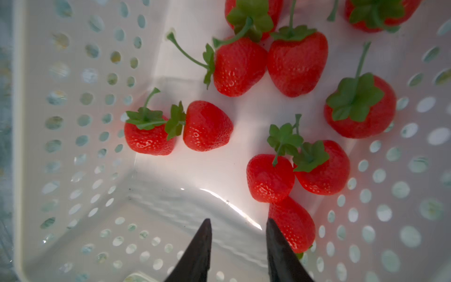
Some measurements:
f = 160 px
The distance between the lens and the white perforated basket is ten centimetres.
The true width of the red strawberry at <270, 180> is four centimetres.
The red strawberry at <270, 180> is at a depth of eleven centimetres.
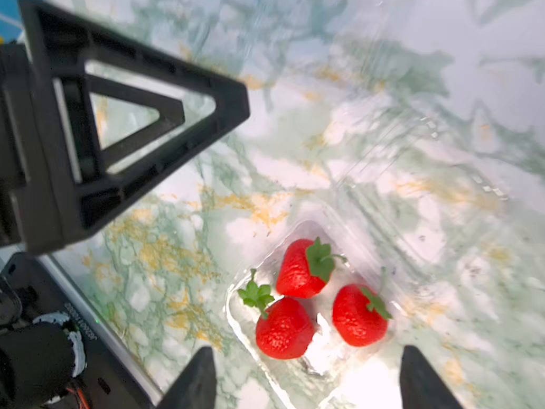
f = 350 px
The distance between the lens and the red strawberry at <360, 315> is twenty-four centimetres.
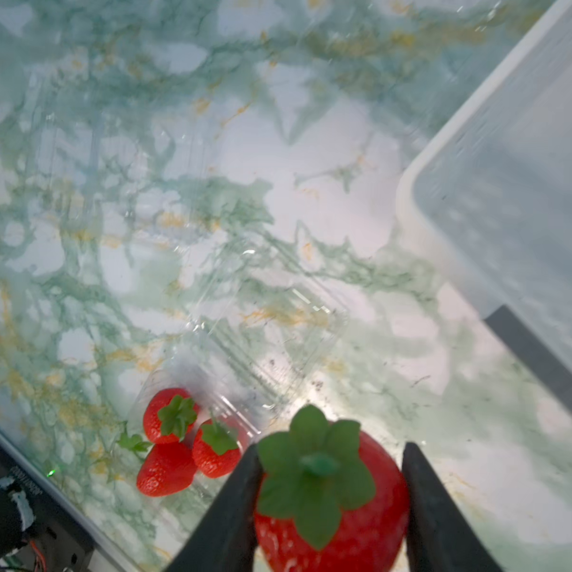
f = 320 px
The distance between the lens and the red strawberry at <172, 410> is twenty-five centimetres.
